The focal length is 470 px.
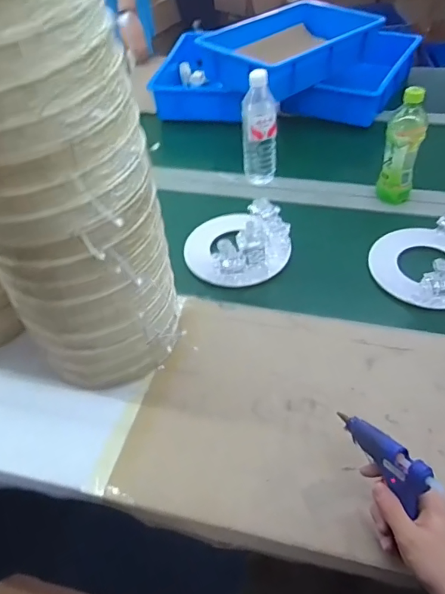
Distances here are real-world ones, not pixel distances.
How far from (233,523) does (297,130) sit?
1.043 m

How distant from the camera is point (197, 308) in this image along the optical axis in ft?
2.658

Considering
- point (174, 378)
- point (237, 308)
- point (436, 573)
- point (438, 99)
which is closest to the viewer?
point (436, 573)

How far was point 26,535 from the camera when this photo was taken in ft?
4.052

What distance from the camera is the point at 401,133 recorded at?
86.4 cm

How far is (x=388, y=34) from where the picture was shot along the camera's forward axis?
122.9 cm

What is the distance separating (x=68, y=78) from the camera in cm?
39.9

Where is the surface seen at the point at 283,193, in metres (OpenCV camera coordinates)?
(0.134, -0.228, 1.034)

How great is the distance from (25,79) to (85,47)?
59 millimetres

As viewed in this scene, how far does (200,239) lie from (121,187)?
0.407 m

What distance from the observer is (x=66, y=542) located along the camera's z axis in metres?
1.240

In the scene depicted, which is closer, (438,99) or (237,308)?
(237,308)

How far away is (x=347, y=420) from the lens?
0.552 m

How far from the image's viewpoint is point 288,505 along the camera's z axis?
0.568 metres

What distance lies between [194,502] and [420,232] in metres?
0.597

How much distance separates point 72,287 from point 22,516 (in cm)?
97.5

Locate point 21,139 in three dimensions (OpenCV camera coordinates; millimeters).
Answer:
(-176, -138, 413)

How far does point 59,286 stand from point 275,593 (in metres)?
0.578

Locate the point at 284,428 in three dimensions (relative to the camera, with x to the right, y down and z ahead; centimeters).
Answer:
(8.2, 17.3, 62.8)

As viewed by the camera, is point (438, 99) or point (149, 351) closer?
point (149, 351)

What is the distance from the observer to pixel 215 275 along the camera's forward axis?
0.831 meters

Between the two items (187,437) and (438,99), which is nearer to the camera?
(187,437)

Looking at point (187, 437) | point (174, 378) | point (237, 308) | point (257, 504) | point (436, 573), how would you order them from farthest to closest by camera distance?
point (237, 308) → point (174, 378) → point (187, 437) → point (257, 504) → point (436, 573)
